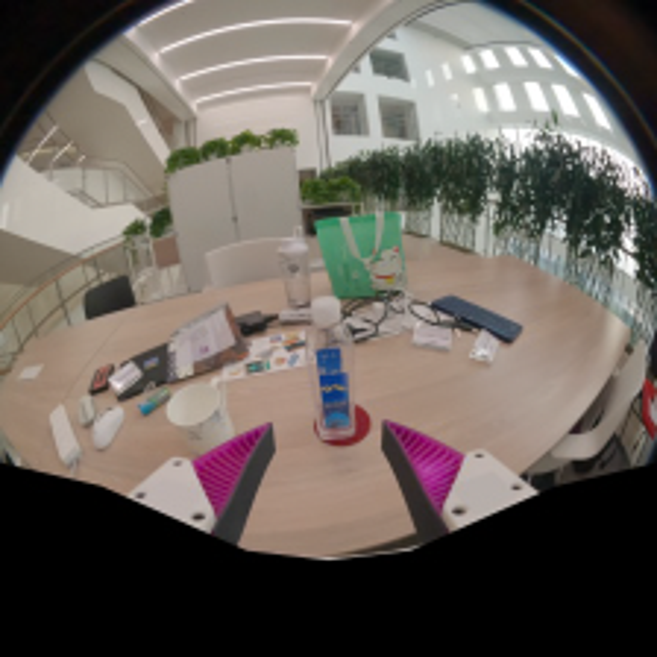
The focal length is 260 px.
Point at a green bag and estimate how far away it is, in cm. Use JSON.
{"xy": [344, 241], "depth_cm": 72.4}
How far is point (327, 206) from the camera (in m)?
2.93
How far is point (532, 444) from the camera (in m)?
0.27
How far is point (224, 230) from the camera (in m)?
2.63
